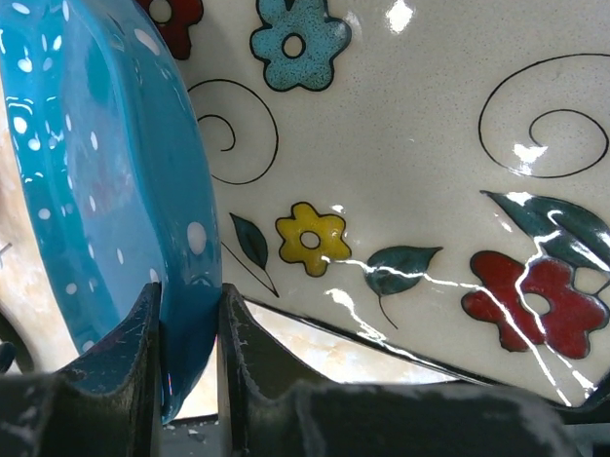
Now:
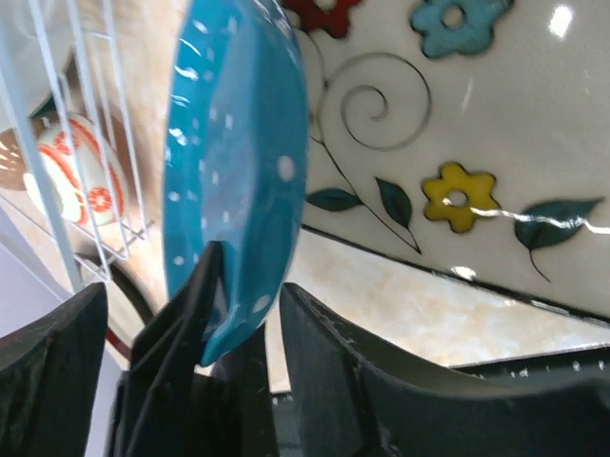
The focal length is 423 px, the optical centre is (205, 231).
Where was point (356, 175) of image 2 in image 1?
hidden
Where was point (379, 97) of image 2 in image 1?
[227, 128]
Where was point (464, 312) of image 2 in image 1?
[325, 348]
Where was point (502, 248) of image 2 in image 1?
[353, 294]
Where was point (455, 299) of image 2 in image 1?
[316, 337]
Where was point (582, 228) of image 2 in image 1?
[421, 279]
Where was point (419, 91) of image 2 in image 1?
[266, 124]
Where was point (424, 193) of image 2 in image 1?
[278, 232]
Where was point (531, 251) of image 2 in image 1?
[380, 298]
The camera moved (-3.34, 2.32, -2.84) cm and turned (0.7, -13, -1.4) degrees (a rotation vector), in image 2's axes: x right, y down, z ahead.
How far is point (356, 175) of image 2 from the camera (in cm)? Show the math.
In image 1: hidden, so can't triangulate
Depth by eye ≈ 23.0 cm
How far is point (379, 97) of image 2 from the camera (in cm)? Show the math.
In image 1: (227, 128)
Lens distortion: small
Corrected for the turn = (227, 128) rotated by (-0.7, 13, 1.4) degrees = (328, 131)
Parallax in x = 328 - 379 = -51 px
Pixels from centre = 328 - 205 = 123 px
Depth = (focal length · move right - pixels from centre · move ahead) / parallax = (423 · (-3.34) - 123 · (-2.84)) / (-51) = (-1412.82 - (-349.32)) / (-51) = -1063.5 / (-51) = 20.9 cm
